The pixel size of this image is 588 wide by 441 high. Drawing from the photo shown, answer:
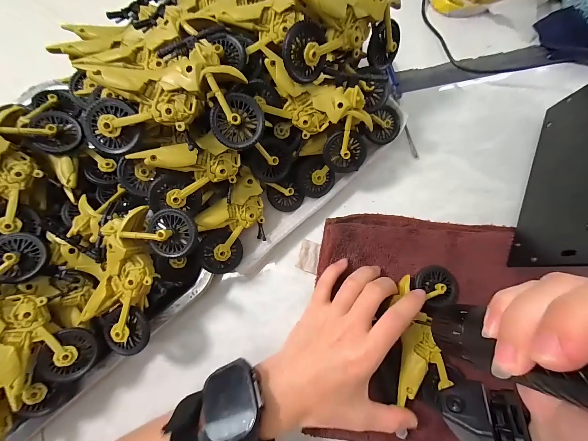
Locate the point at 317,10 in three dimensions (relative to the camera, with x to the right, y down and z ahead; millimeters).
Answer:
(15, -138, 175)

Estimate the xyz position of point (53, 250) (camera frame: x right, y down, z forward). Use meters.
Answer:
(-0.193, 0.024, 0.213)

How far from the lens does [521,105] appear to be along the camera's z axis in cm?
29.3

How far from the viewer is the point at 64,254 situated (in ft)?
0.712

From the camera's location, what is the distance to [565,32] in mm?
295

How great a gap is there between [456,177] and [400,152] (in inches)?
2.50

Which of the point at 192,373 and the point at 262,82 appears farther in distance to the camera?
the point at 192,373

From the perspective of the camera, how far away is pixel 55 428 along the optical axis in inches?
9.20

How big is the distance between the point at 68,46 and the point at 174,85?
11.5 cm

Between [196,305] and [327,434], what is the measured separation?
0.161 metres

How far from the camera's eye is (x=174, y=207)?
203 mm

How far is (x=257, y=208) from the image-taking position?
244 mm

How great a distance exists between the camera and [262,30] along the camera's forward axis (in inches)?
8.29

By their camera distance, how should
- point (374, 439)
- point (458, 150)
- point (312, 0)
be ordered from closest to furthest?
point (312, 0) → point (374, 439) → point (458, 150)

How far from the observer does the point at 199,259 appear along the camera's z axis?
0.237 m

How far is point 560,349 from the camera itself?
9.5 centimetres

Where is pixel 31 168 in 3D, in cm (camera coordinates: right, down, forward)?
(-21.4, -4.3, 21.7)

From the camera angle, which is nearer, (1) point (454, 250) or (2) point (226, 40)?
(2) point (226, 40)

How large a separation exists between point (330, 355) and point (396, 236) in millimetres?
123

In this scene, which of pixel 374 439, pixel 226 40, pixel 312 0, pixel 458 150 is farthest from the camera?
pixel 458 150

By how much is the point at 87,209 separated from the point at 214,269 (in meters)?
0.115

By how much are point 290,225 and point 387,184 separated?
11.3 cm

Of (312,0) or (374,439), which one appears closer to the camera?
(312,0)
